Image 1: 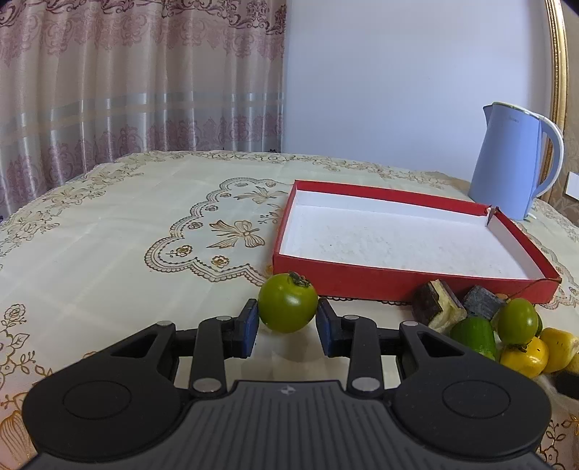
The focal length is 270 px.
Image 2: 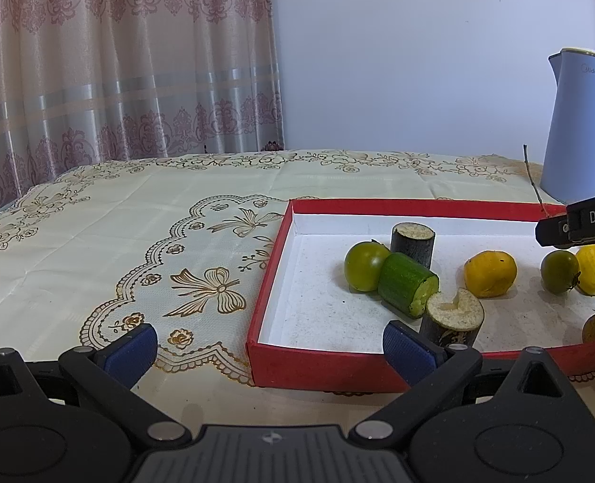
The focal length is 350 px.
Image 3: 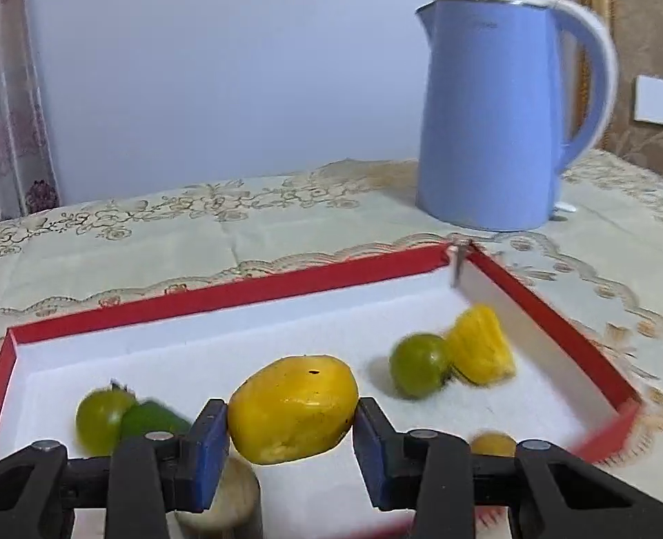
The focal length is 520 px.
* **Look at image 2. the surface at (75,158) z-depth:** 76.8 centimetres
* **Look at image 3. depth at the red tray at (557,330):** 28.8 centimetres
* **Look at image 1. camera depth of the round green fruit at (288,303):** 13.6 centimetres
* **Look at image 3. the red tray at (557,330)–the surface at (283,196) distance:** 37.1 centimetres
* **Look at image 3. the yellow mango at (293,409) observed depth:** 12.7 centimetres
